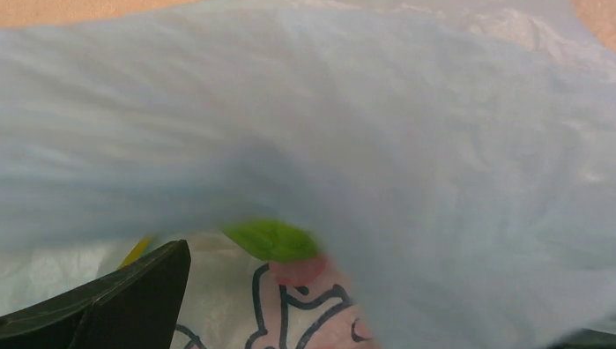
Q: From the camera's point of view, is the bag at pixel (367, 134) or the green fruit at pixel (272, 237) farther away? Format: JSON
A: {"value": "bag"}
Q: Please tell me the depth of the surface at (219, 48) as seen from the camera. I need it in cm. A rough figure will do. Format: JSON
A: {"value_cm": 22}
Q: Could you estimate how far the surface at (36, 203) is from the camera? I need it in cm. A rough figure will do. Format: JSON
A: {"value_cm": 21}
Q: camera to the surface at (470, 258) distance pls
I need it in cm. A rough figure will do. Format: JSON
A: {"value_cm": 21}
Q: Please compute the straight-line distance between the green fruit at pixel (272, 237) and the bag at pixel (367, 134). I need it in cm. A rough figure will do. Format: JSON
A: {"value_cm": 8}
